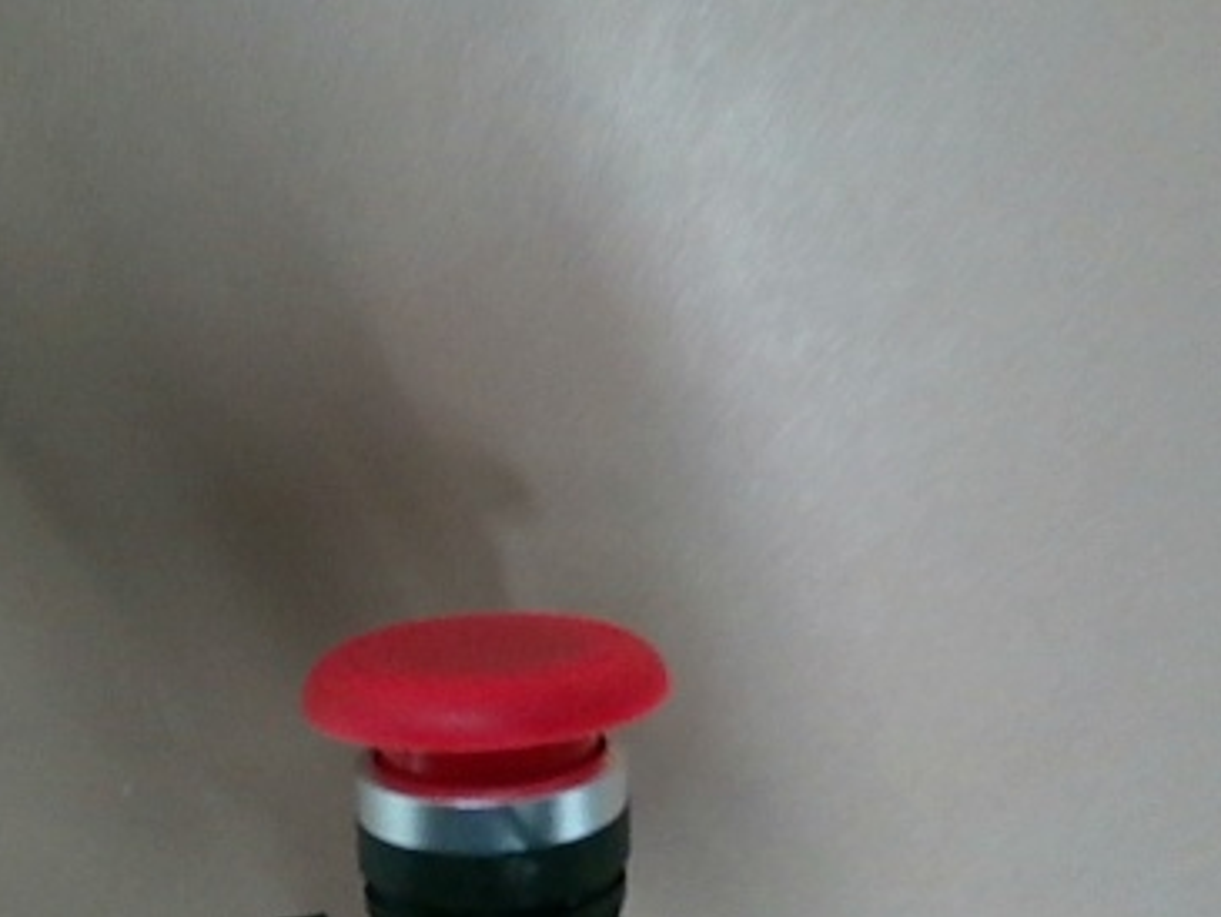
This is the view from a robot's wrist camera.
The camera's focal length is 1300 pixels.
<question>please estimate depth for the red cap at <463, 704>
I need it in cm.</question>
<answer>13.0 centimetres</answer>
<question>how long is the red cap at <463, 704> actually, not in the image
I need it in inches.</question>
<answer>1.5 inches</answer>
